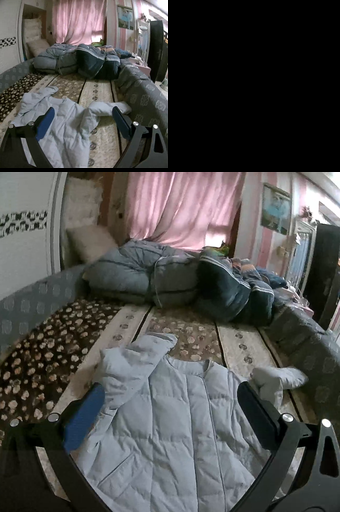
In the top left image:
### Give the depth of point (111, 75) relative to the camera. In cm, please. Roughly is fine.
about 91 centimeters

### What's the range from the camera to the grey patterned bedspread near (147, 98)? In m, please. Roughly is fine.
about 0.36 meters

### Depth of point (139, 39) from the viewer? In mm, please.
about 1396 millimeters

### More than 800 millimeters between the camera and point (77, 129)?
no

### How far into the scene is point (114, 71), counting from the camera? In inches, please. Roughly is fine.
about 35 inches

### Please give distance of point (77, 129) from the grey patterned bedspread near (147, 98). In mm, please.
about 443 millimeters

